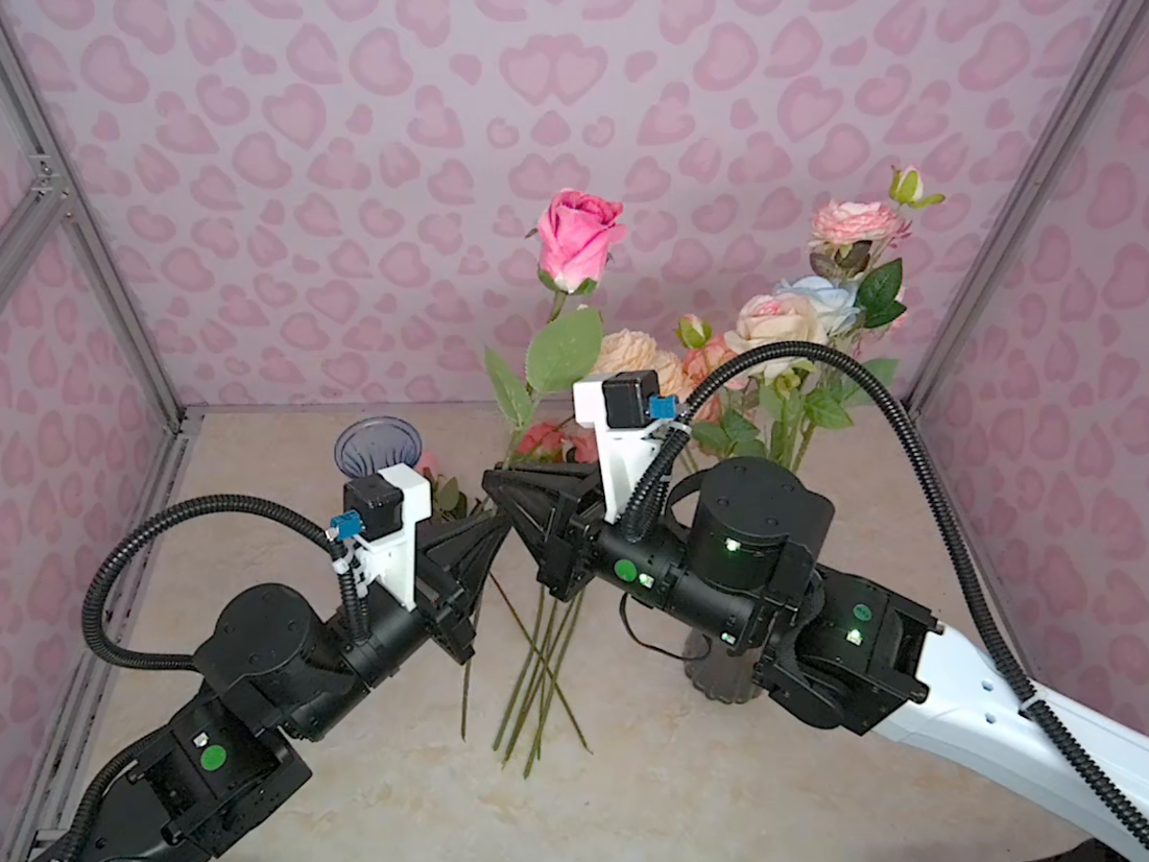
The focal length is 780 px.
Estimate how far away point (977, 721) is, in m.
0.421
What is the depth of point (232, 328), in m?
1.148
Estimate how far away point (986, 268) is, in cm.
105.1
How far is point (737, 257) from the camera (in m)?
1.078
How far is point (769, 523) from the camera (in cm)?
41.0
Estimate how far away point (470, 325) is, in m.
1.151
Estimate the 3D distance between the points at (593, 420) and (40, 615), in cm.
80.3
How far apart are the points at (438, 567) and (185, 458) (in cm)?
81.6
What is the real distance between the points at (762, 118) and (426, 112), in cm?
39.9
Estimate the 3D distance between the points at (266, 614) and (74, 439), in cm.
72.5
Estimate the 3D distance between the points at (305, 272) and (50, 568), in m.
0.503
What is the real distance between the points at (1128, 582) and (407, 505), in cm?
84.9
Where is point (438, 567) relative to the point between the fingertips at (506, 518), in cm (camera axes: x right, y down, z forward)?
-4.6, 3.0, -5.8
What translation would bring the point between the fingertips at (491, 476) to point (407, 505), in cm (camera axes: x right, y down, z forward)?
-5.1, 1.8, -8.0
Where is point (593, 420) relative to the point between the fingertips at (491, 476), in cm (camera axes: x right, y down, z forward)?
6.5, -3.5, -8.0
